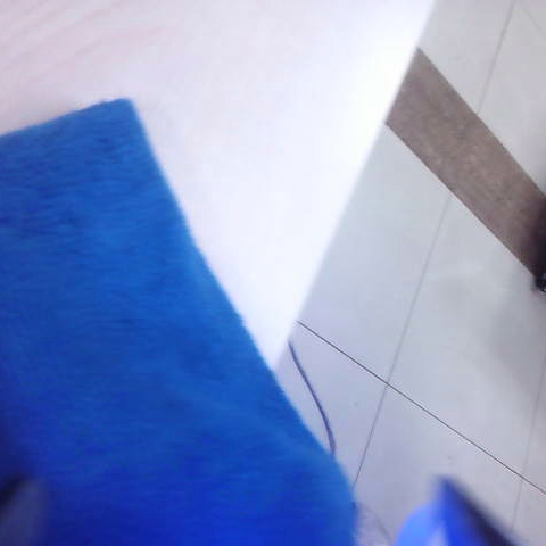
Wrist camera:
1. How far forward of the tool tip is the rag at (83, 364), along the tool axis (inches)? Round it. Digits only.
2
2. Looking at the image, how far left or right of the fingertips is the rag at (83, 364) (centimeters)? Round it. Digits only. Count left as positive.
+5
